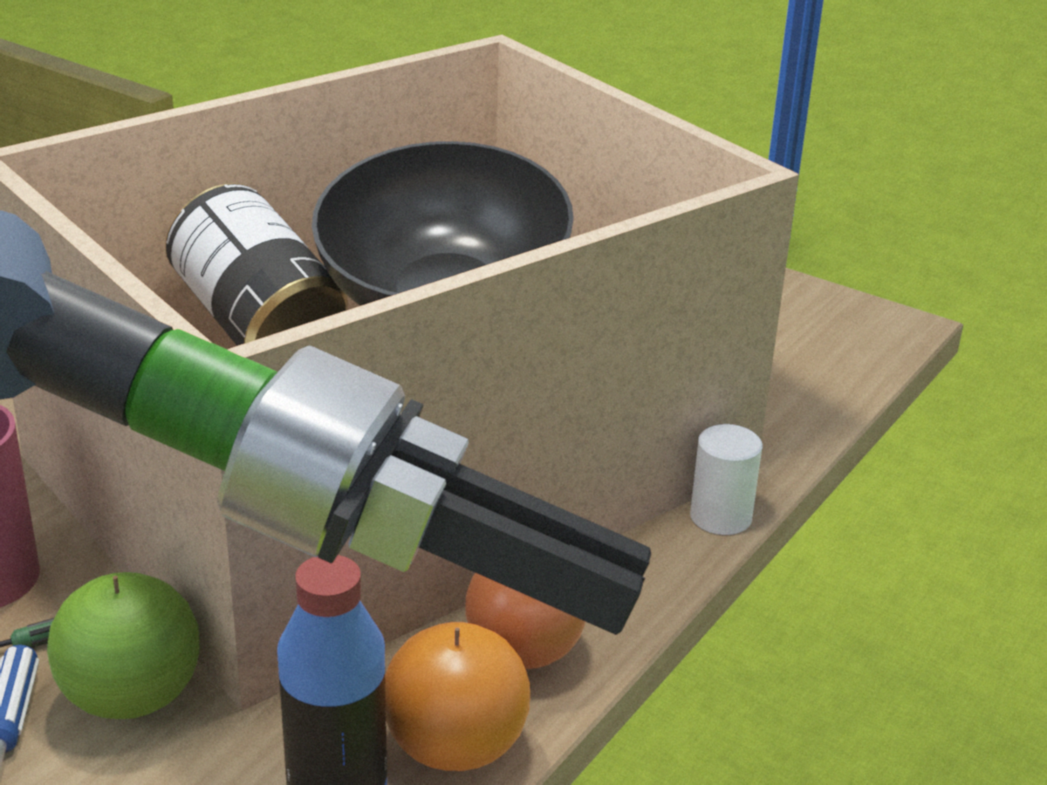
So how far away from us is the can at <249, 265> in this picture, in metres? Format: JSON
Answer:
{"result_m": 0.940}
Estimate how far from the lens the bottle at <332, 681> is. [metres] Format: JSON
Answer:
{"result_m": 0.719}
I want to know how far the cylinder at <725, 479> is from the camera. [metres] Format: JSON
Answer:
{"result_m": 0.969}
